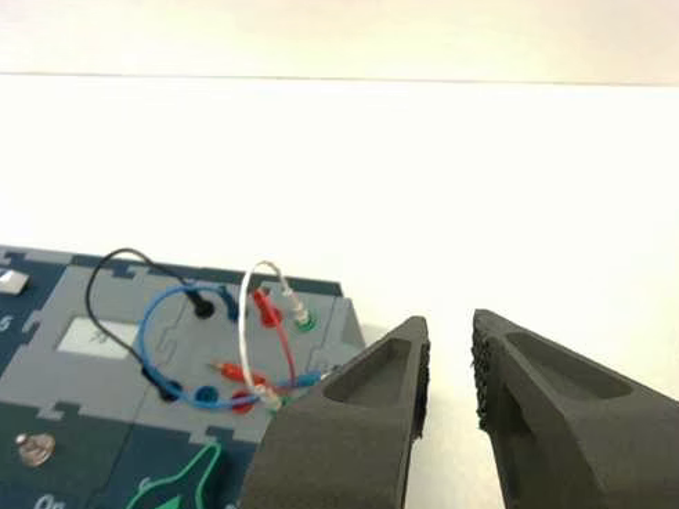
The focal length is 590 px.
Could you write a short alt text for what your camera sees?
Dark gripper fingers beside a grey and dark blue-green panel with colourful wires on a pale surface.
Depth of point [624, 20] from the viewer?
Estimated at 19.7 inches.
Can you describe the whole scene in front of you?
A panel with grey and dark blue-green puzzle-like sections sits at the lower left on a bright, pale surface. Black, blue, white and red wires curve over its grey section, among coloured sockets and plugs. Two dark gripper fingers reach in from the lower right, with nothing between them.
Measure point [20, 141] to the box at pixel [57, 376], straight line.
Best guess: 14.9 inches.
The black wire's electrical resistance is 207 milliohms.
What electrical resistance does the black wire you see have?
The black wire has a resistance of 207 milliohms.
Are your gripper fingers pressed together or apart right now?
Slightly apart
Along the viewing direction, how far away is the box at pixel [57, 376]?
Roughly 15.4 inches from the viewpoint.
